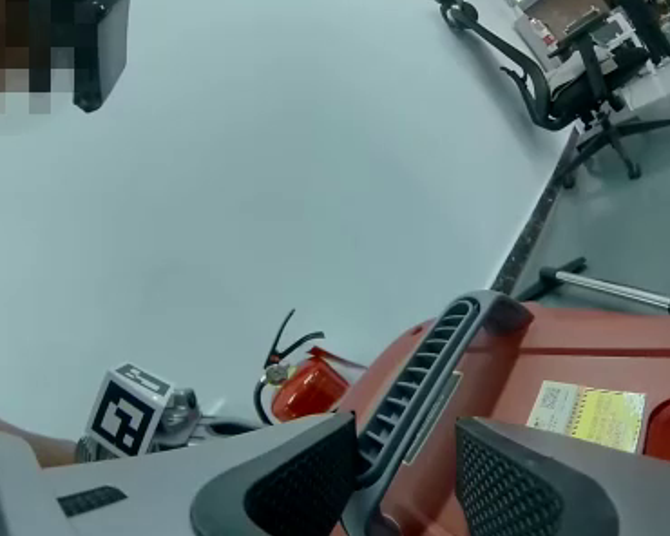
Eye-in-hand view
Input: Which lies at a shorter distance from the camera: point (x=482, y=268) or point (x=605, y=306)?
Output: point (x=605, y=306)
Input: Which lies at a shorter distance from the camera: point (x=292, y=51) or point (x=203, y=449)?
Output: point (x=203, y=449)
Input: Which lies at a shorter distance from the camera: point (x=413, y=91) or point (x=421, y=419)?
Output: point (x=421, y=419)
